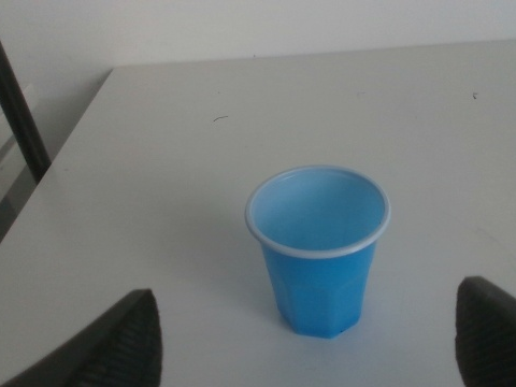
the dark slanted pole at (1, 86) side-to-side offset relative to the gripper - left by 25 centimetres
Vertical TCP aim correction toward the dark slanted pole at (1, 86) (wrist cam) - up
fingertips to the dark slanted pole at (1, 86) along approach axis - 31 centimetres
